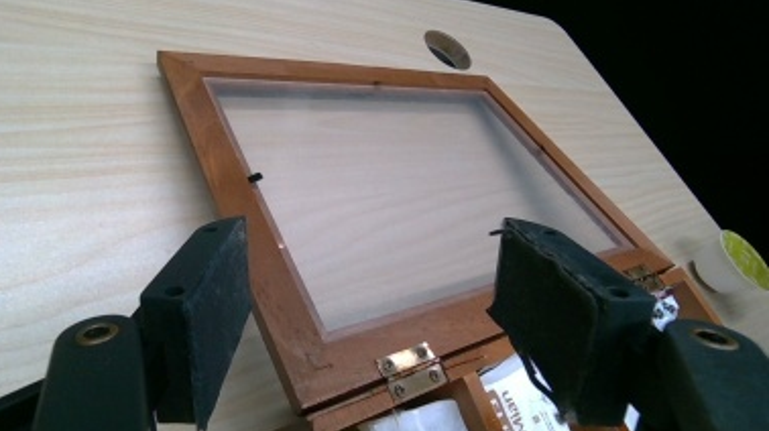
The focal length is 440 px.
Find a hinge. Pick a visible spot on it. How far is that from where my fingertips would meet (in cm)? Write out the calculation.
Where the fingertips would meet: pixel (377, 253), depth: about 11.2 cm
Hinge: pixel (411, 366), depth: about 15.3 cm
Forward = object depth - fingertip depth = 15.3 - 11.2 = 4.1 cm
Right of the fingertips: about 1.6 cm
Down from the fingertips: about 4.2 cm
Distance = sqrt(forward^2 + right^2 + down^2) = sqrt(4.1^2 + 1.6^2 + 4.2^2) = 6.1 cm
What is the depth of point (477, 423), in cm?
15.5
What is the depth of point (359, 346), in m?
0.152
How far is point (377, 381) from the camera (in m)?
0.147
